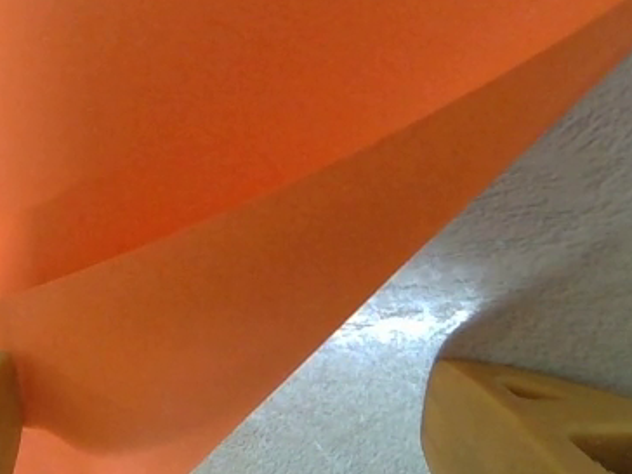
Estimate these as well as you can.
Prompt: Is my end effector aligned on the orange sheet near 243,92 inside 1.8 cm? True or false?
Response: false

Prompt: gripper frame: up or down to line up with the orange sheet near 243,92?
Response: up

